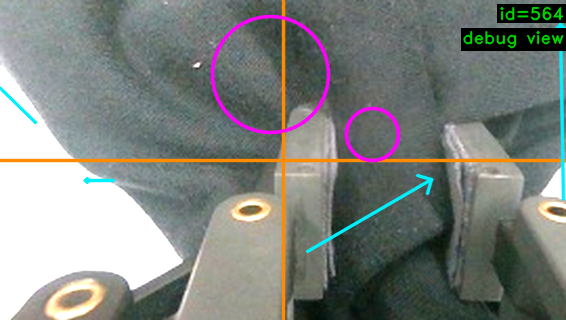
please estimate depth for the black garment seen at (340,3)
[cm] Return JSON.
{"estimate_cm": 10.5}
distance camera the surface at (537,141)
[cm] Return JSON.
{"estimate_cm": 10.2}
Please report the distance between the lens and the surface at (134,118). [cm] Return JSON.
{"estimate_cm": 11.0}
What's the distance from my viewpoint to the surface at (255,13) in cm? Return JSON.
{"estimate_cm": 11.3}
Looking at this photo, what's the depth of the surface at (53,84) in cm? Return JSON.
{"estimate_cm": 11.7}
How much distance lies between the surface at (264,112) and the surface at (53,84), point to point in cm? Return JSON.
{"estimate_cm": 5.3}
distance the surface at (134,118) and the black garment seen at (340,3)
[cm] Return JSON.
{"estimate_cm": 5.5}
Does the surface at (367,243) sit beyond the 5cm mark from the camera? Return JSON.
{"estimate": true}
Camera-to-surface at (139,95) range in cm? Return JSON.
{"estimate_cm": 11.2}
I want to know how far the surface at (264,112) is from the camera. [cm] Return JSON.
{"estimate_cm": 10.7}
